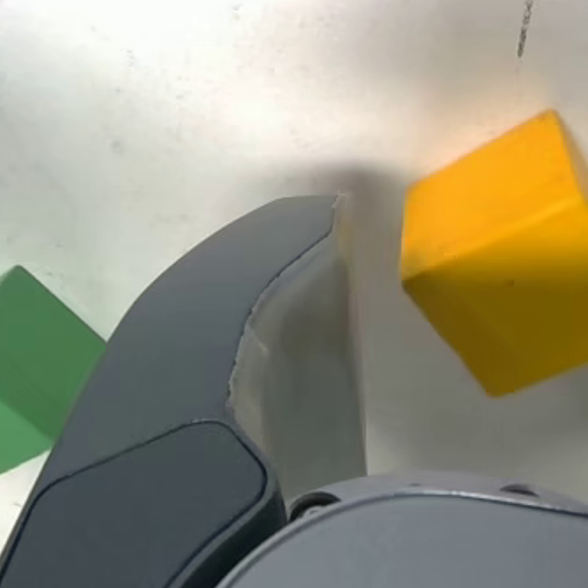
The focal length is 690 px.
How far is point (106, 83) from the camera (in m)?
0.168
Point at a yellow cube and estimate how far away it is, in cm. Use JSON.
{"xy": [518, 266], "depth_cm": 13.8}
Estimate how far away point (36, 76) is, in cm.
16.9
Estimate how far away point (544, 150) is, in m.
0.146
